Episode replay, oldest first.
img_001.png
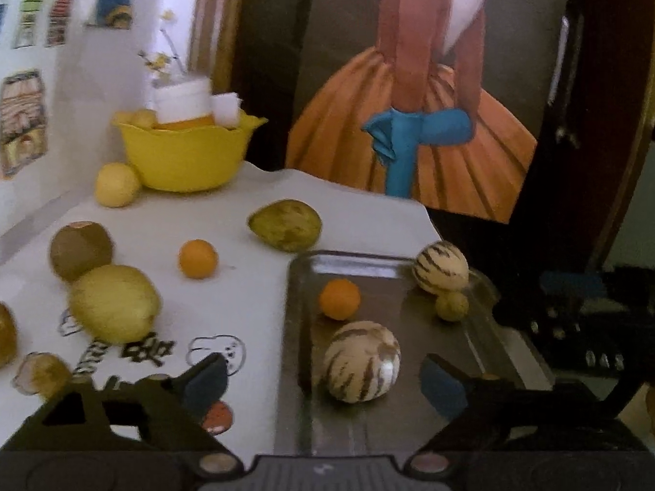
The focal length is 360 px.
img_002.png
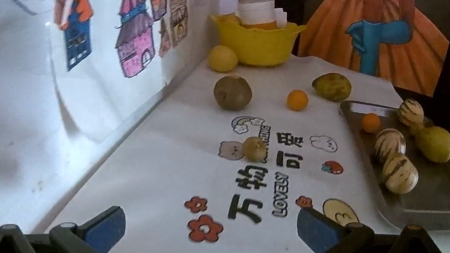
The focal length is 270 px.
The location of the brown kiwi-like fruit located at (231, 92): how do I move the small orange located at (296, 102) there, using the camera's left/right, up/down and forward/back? Left by 10.7 cm; up by 0.9 cm; back by 2.7 cm.
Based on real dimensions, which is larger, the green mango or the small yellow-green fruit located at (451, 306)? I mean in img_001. The green mango.
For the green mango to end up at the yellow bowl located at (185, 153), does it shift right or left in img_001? Left.
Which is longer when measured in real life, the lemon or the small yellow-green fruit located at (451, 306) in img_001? The lemon.
